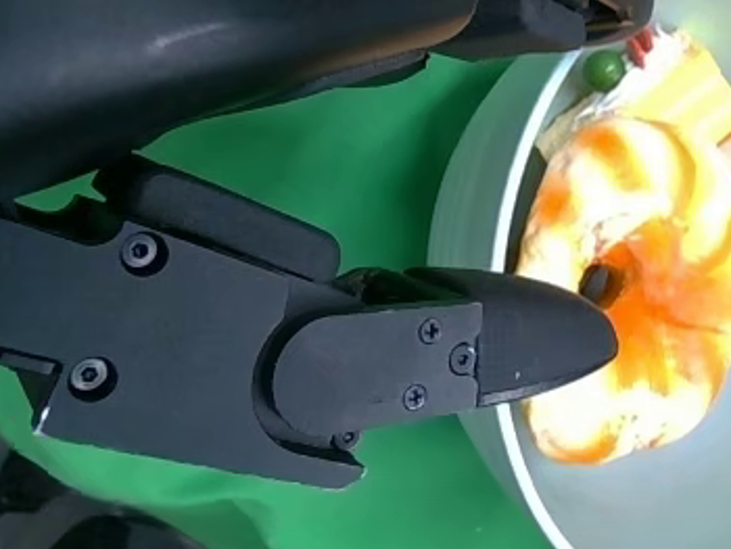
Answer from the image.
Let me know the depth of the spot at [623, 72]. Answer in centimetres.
23.6 cm

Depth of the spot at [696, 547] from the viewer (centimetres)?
25.6 cm

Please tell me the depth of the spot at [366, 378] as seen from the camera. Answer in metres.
0.119 m

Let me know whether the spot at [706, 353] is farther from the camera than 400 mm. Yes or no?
No

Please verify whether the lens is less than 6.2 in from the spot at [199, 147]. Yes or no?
No

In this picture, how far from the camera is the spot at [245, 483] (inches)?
10.7 in

